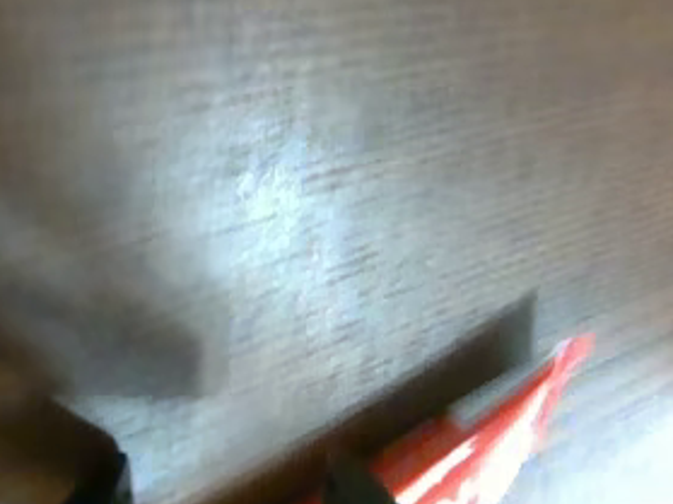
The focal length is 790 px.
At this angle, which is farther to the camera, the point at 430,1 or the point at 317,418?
the point at 317,418

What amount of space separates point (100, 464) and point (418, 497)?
0.055 m

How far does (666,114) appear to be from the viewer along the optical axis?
0.146m

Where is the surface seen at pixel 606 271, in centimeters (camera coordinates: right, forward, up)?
(5.1, 15.8, -0.3)

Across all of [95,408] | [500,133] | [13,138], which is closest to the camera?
[13,138]

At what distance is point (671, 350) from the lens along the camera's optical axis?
201 millimetres

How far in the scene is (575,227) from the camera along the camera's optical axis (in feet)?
0.467

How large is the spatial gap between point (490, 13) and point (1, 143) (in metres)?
0.065

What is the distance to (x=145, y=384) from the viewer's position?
0.302 feet

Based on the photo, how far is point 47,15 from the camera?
0.212 ft

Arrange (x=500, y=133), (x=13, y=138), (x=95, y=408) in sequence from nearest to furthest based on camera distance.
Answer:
(x=13, y=138) < (x=95, y=408) < (x=500, y=133)

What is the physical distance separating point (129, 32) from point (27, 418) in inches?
1.70

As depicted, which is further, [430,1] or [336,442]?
[336,442]

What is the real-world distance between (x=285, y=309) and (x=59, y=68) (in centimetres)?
4.6

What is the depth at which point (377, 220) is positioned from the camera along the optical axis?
10.7cm

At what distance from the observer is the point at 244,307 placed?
9.7 centimetres

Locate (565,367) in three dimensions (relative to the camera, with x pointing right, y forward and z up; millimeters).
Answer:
(45, 165, -23)

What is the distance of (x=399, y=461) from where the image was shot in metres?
0.130

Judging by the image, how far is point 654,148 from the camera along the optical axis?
0.488 ft

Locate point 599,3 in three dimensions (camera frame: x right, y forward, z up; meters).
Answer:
(0.038, 0.117, 0.036)

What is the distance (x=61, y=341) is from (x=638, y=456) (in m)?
0.183

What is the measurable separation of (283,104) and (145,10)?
2.1 centimetres
